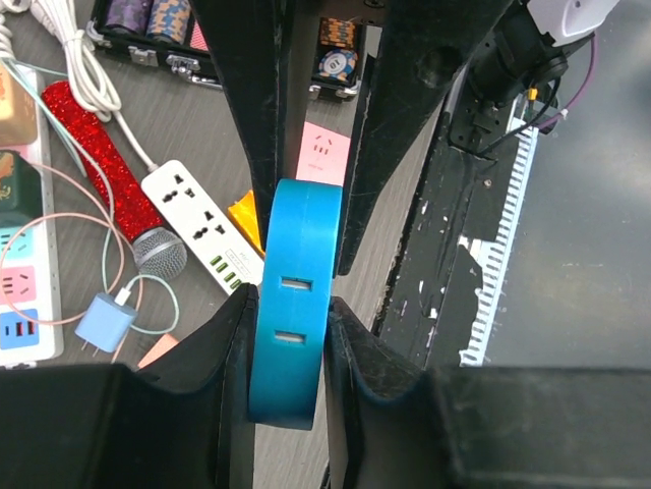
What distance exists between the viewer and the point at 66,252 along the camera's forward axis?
17.35 inches

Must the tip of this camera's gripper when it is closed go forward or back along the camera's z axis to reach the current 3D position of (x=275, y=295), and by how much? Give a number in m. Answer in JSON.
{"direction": "back", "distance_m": 0.046}

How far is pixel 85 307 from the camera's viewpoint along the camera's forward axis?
0.436m

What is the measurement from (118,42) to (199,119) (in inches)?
4.43

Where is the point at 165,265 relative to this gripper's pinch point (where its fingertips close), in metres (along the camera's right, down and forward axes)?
(-0.145, 0.001, 0.270)

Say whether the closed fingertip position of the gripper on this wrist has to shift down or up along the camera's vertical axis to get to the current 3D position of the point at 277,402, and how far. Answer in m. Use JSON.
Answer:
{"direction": "down", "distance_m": 0.019}

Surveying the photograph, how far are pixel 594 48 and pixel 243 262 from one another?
0.579 metres

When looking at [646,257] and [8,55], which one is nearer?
[8,55]

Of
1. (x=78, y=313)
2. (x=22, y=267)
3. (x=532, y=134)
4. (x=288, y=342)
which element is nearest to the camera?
(x=288, y=342)

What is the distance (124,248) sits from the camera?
453 mm

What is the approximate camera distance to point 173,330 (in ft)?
1.480

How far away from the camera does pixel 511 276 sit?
0.545 metres

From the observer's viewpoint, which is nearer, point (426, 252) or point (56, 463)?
point (56, 463)

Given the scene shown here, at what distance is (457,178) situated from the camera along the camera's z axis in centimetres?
55.2

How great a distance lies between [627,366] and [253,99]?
62.9 centimetres

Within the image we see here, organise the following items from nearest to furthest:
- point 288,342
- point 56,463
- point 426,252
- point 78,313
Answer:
point 56,463
point 288,342
point 78,313
point 426,252

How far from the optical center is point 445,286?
524mm

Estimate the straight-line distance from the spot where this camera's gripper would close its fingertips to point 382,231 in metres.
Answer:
0.381

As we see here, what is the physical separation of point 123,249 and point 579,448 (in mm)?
478

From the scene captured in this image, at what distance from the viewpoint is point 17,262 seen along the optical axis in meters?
0.402

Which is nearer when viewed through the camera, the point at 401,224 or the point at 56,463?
the point at 56,463

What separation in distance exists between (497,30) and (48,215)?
517 millimetres

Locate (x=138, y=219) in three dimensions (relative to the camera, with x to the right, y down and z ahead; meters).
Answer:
(-0.185, -0.025, 0.426)

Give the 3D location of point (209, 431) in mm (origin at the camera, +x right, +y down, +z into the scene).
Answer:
(-16, 26, 59)

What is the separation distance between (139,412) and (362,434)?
3.8 centimetres

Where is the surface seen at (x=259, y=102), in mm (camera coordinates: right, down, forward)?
(-15, -33, 101)

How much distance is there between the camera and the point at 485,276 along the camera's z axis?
1.762 feet
